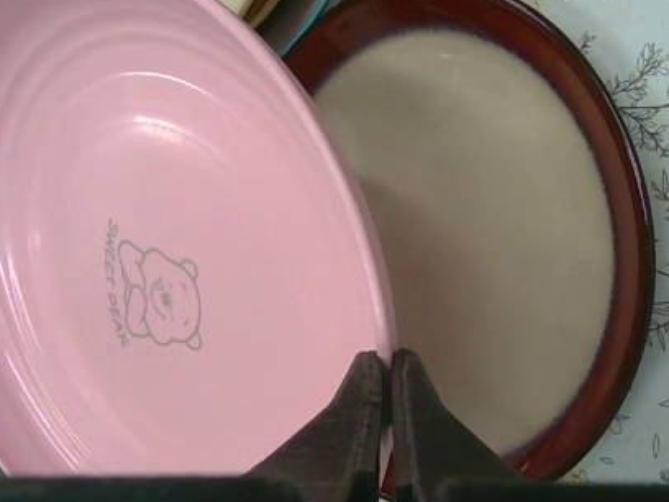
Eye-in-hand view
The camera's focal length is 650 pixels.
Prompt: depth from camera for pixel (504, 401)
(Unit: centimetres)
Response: It's 24.3 centimetres away.

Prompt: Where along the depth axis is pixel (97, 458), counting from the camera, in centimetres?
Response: Looks like 23.3 centimetres.

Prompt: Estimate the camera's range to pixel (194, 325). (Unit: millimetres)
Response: The depth is 205 millimetres.

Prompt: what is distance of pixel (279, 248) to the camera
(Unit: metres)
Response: Around 0.176 metres.

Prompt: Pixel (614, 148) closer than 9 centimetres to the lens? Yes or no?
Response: No

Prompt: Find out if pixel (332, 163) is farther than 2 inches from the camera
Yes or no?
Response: Yes

